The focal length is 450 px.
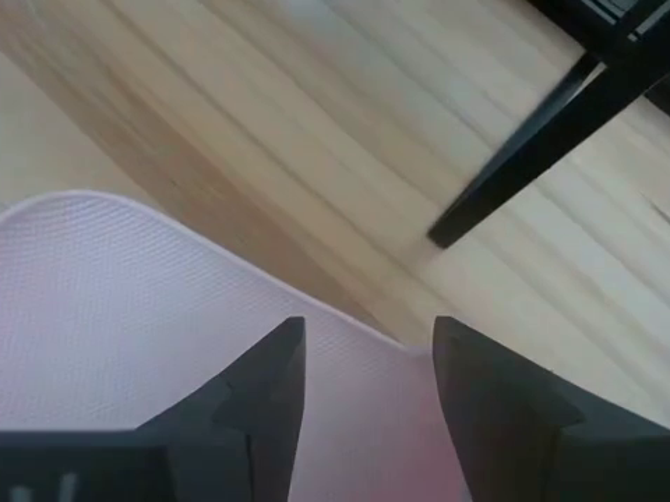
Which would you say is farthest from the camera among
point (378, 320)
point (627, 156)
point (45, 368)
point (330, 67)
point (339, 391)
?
point (627, 156)

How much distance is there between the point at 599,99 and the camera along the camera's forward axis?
0.394 ft

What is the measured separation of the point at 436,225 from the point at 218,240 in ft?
0.30

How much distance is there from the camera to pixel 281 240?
0.588 ft

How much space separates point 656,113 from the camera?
0.29 metres

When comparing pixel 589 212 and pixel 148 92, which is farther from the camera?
pixel 589 212

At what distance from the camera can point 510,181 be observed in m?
0.15

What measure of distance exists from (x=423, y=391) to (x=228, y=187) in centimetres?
10.8

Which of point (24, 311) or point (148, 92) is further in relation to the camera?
point (148, 92)

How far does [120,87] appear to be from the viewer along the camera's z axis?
190mm

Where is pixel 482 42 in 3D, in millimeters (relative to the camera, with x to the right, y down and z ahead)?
(89, -126, 271)

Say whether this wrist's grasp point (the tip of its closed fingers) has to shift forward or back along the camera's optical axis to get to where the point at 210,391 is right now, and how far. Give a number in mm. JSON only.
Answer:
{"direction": "back", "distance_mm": 42}

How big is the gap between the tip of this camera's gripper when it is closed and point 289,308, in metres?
0.04

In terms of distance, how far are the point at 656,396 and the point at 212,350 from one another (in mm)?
191

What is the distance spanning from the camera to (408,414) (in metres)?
0.14

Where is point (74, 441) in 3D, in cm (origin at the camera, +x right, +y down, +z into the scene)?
(-2.0, 1.4, 3.3)

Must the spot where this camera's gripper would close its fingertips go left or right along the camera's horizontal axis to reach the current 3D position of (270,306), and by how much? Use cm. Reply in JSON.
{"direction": "left", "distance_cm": 3.0}

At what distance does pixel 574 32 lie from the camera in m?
0.30

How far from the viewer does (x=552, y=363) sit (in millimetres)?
189

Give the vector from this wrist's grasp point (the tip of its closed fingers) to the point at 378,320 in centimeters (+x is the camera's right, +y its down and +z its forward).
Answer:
(0.7, 0.8, 6.7)

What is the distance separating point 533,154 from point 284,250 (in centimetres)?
9.5

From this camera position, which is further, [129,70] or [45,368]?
[129,70]

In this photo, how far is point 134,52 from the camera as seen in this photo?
0.20m

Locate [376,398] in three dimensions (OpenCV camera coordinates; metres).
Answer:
(0.013, 0.046, 0.139)

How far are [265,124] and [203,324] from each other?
10.7 centimetres

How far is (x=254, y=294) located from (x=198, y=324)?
1.9 cm

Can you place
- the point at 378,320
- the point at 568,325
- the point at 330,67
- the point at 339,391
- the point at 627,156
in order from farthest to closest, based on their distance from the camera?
the point at 627,156, the point at 330,67, the point at 568,325, the point at 378,320, the point at 339,391
